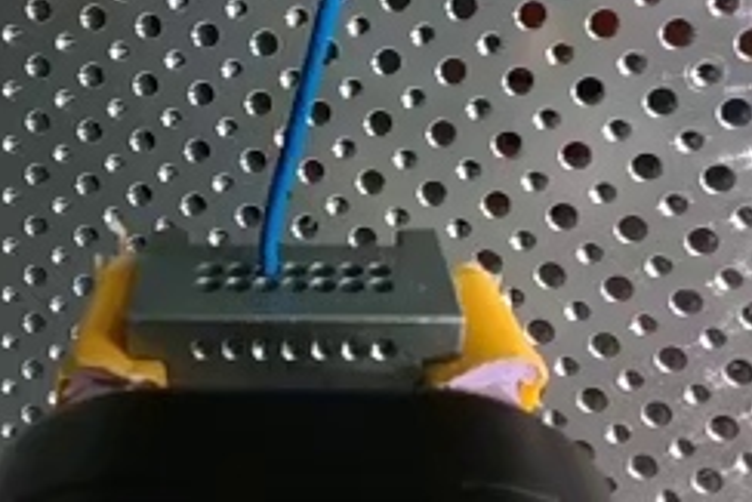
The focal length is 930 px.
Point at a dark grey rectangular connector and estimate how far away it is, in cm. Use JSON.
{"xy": [343, 324], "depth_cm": 12.1}
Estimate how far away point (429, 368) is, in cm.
12.3
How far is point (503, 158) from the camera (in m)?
0.288
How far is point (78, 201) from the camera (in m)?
0.333
